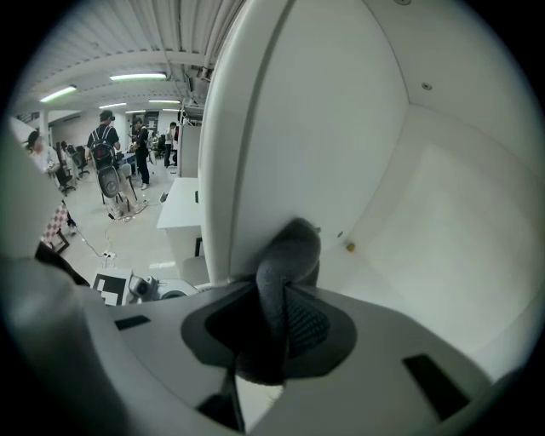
Guess how far the point at 280,130 is from the lens. (Unit: centimeters) Format: JSON
=> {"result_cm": 6.3}
I'd like to know the distance between the point at 206,203 and the point at 341,161. (Unit: centimeters) Format: JSON
=> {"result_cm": 11.4}
Which object has the greater depth, the point at 223,188 or the point at 356,230? Format: JSON
=> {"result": "point at 356,230"}
I need to know which of the point at 341,161 and the point at 206,203 is farther from the camera. Format: JSON
=> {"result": "point at 341,161"}
Give me the depth of the point at 366,120. (Unit: centimeters) Format: JSON
=> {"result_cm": 9.0}
How far is the point at 283,215 from the point at 366,120, in centimeters? Format: JSON
=> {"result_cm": 12.3}
